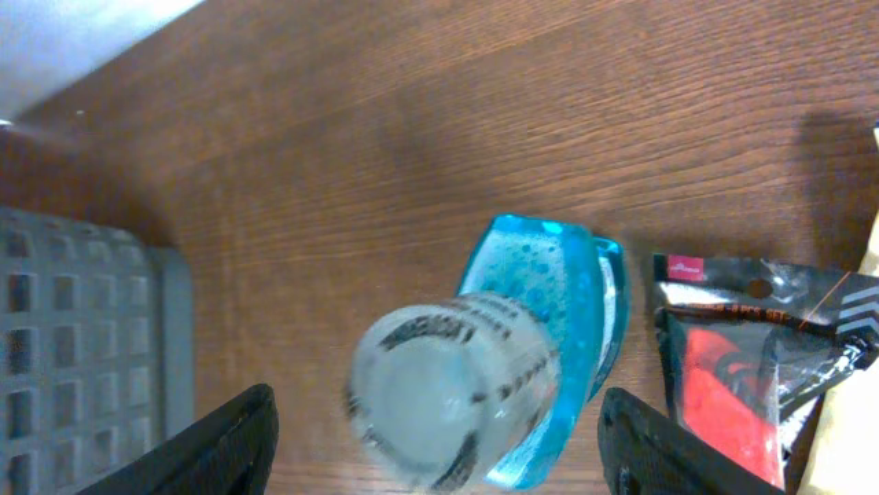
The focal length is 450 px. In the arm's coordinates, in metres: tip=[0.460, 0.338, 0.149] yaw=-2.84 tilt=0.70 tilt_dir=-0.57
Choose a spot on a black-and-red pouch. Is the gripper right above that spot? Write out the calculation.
Black-and-red pouch: at (767, 323)
Where the gripper would land: (580, 336)
Gap right in the picture ≈ 0.076 m
Gap up in the picture ≈ 0.012 m
Picture right, in the arm's axes = (cos(yaw), sin(yaw)) = (cos(-2.84), sin(-2.84)) = (-0.955, -0.297)
Picture up, in the arm's axes = (-sin(yaw), cos(yaw)) = (0.297, -0.955)
Move = gap right × picture right + gap up × picture up = 0.076 × (-0.955, -0.297) + 0.012 × (0.297, -0.955) = (-0.069, -0.034) m
New position = tip + move = (0.460, 0.338) + (-0.069, -0.034) = (0.391, 0.304) m
Distance to move = √((-0.069)² + (-0.034)²) = 0.077 m
Lined up (within 0.02 m)? 0.077 ≥ 0.02, so no
